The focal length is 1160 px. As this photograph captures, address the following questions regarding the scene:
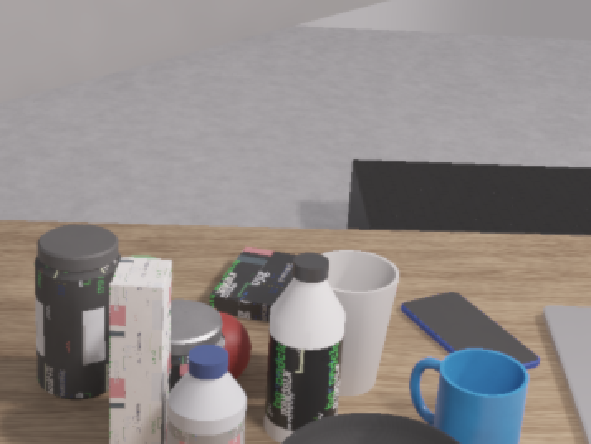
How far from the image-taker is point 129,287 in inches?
33.89

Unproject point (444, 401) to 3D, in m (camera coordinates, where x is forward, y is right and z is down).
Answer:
(0.941, 0.121, 0.145)

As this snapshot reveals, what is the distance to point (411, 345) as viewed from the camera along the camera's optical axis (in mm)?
1158

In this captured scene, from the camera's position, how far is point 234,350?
1.045m

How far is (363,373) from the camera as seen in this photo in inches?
41.80

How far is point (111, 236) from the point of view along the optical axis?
102.4 centimetres

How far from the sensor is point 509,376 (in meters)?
0.974

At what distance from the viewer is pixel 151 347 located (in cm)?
88.1

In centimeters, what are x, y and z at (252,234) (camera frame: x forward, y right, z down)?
(137.0, -5.0, 1.4)

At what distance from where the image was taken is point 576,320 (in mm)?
1196

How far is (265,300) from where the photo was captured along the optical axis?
1186 mm
